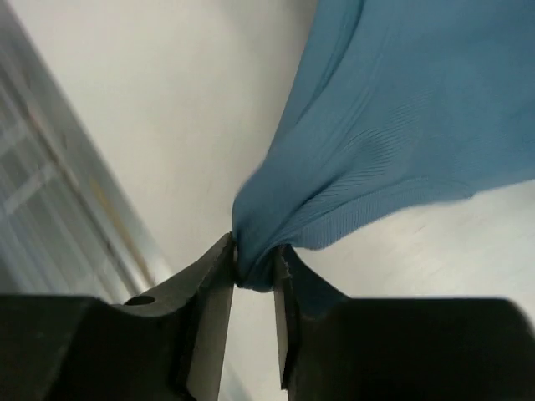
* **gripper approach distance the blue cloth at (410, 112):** 8.2cm
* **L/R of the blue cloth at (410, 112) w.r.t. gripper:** Right
